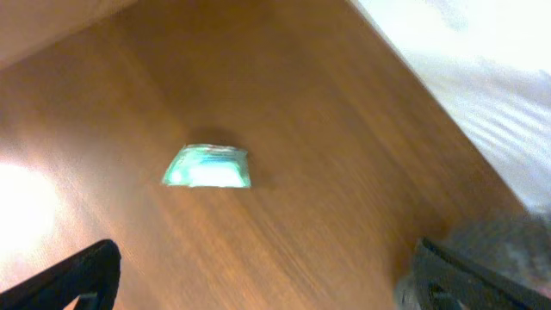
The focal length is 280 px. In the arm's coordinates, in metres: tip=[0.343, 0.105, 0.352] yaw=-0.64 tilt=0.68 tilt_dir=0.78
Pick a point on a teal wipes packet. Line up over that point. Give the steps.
Teal wipes packet: pixel (207, 164)
Going straight down, the gripper lands at: (246, 225)
Offset right in the image: about -0.061 m
Offset up in the image: about 0.088 m
Image right, in the arm's axes = (cos(yaw), sin(yaw)) = (cos(-0.64), sin(-0.64)) = (0.802, -0.597)
Image up, in the arm's axes = (-sin(yaw), cos(yaw)) = (0.597, 0.802)
Move = offset right * image right + offset up * image up = -0.061 * (0.802, -0.597) + 0.088 * (0.597, 0.802) = (0.004, 0.107) m
Target = tip + move = (0.343, 0.105) + (0.004, 0.107) = (0.347, 0.212) m
Distance to move = sqrt(0.004^2 + 0.107^2) = 0.107 m
Lined up to begin with (within 0.02 m)? 0.107 >= 0.02, so no
